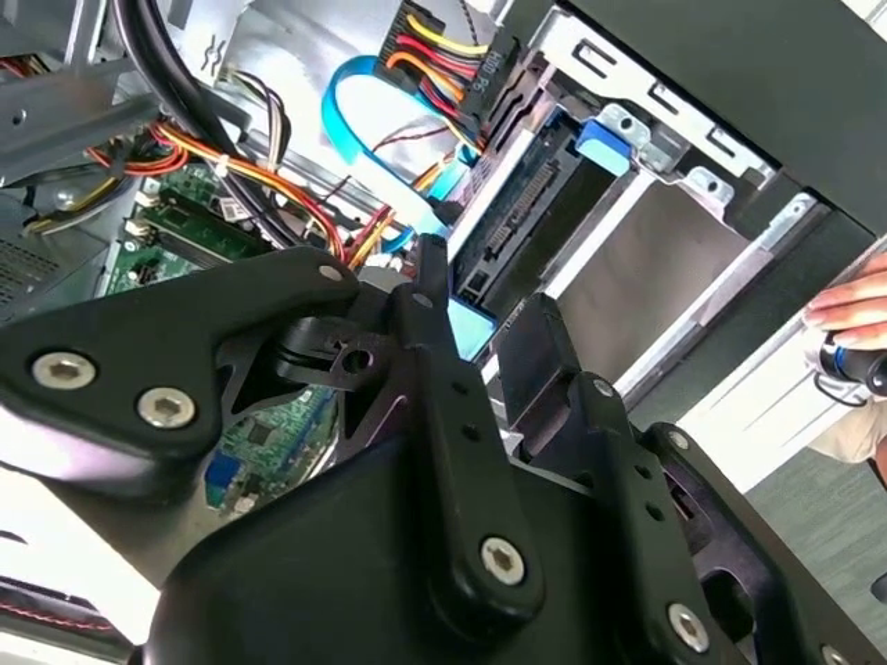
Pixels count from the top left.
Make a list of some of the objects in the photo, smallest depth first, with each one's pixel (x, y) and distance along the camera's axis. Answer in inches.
1. multicolored wire bundle: [446, 67]; 6.0 in
2. blue flat cable: [405, 201]; 6.0 in
3. thick black cable: [143, 53]; 7.4 in
4. multicolored wire bundle: [223, 162]; 9.0 in
5. thick black cable: [248, 194]; 10.0 in
6. green circuit board: [196, 183]; 12.6 in
7. green circuit board: [272, 450]; 17.0 in

